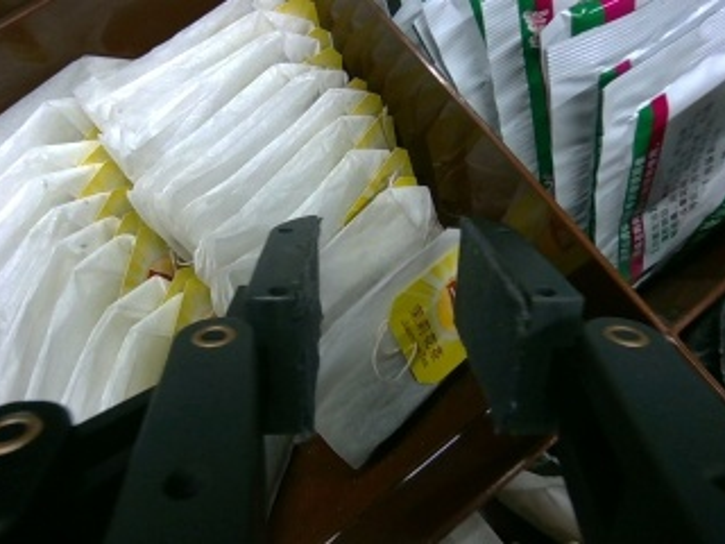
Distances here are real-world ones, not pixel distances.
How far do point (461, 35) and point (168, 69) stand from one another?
0.214 ft

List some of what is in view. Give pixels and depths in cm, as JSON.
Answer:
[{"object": "brown divider", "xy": [465, 159], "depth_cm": 10.7}, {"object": "yellow tag", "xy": [429, 334], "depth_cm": 11.5}]

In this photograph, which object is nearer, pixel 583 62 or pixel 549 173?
pixel 583 62

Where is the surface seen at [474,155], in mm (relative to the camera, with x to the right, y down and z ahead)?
(24, -25, 104)

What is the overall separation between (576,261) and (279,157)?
6.5 cm

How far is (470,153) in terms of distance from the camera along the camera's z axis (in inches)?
4.11

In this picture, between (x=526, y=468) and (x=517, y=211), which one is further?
(x=517, y=211)

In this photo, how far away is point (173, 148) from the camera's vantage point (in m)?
0.105

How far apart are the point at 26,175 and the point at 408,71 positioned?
86 mm

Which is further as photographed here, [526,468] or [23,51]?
[23,51]

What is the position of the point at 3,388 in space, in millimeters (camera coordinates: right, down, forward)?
(-70, 23, 94)

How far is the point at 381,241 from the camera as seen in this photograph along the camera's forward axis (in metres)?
0.111

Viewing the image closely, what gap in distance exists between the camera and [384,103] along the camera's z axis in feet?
0.397

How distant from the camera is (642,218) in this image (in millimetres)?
122

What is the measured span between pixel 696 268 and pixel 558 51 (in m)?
0.060

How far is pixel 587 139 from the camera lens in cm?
10.3

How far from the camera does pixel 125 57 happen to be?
0.385 feet

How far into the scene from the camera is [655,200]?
0.120 m
